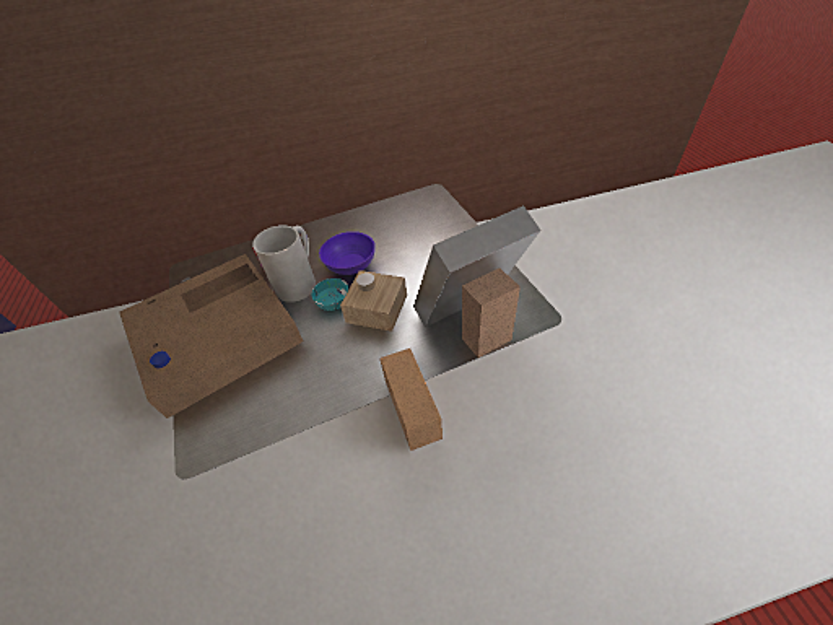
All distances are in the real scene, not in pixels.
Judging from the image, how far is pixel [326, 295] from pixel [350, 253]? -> 0.11m
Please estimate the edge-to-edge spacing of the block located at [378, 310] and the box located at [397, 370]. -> 0.08m
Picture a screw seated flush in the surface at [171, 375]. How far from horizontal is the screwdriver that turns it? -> 89 degrees
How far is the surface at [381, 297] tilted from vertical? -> 89 degrees
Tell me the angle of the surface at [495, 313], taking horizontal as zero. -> 90 degrees
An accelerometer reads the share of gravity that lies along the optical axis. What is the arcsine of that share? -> 48 degrees
